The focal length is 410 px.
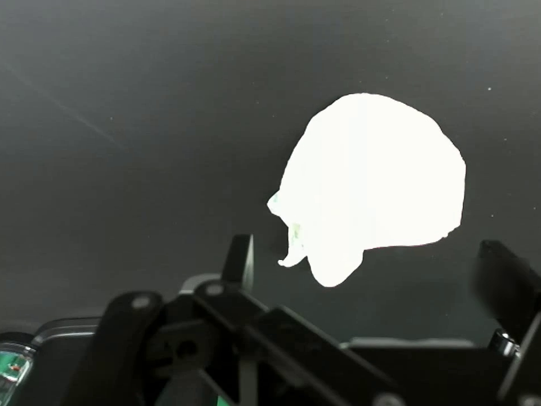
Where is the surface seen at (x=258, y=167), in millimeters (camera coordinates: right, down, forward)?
(-12, -37, 431)

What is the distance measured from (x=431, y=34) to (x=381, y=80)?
0.06m

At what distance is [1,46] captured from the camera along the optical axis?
368mm

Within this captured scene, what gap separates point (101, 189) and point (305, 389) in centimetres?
41.8

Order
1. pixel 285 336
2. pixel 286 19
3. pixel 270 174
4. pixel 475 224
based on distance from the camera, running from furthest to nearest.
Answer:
pixel 475 224, pixel 270 174, pixel 286 19, pixel 285 336

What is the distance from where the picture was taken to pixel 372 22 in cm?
35.2

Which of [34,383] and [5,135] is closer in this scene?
[5,135]

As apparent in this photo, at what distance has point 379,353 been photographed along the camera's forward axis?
9.4 cm

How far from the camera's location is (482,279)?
15.3 cm

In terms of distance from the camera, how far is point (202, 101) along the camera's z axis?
393 mm

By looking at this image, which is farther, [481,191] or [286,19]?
[481,191]

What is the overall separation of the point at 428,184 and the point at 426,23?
0.533ft

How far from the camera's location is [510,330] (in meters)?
0.13

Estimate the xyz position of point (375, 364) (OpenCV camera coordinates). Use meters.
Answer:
(0.022, 0.034, 0.085)

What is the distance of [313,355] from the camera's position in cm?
8.3

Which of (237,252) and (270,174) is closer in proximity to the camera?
(237,252)

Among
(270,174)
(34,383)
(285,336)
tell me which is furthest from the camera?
(34,383)

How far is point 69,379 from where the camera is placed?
503mm

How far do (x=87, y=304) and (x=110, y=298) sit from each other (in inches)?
1.36

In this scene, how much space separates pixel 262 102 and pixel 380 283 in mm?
278

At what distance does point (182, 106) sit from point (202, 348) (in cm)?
31.6

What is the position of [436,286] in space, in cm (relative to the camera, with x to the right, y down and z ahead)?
(21.4, 10.8, 52.3)

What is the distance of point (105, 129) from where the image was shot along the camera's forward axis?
0.41 metres
